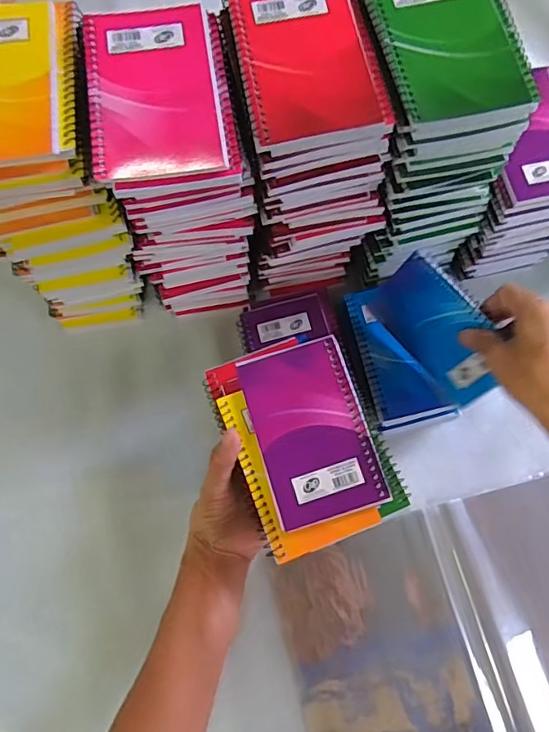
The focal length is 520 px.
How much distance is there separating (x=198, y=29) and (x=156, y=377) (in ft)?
1.029

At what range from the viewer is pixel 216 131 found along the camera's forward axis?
0.334m

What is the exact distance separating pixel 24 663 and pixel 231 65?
20.41 inches

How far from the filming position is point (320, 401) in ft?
1.297

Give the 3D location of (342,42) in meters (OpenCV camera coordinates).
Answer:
(0.045, -0.216, 0.351)

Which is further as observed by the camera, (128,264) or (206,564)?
(128,264)

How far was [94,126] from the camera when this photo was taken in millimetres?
333

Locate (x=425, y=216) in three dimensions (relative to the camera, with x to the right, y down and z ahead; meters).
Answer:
(0.133, -0.132, 0.460)

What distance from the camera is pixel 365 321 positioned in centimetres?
50.8

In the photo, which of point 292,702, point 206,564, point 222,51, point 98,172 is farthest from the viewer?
point 292,702

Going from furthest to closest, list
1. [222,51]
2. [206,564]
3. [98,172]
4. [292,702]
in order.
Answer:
1. [292,702]
2. [206,564]
3. [222,51]
4. [98,172]

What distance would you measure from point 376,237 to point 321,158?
142 millimetres

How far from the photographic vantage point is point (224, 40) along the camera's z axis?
1.191 ft

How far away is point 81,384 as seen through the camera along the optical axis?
549 millimetres

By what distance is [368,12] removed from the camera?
0.361 meters

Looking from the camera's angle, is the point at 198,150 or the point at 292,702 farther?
the point at 292,702

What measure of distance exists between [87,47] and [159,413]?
31.7 centimetres

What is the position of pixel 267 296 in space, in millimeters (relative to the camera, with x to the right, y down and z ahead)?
(-8, -75, 567)

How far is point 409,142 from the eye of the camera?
35.7cm

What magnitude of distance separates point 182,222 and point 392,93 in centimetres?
18.3

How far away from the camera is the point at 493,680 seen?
452mm

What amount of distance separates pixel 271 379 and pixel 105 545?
0.242m

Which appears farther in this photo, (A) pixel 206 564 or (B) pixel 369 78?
(A) pixel 206 564
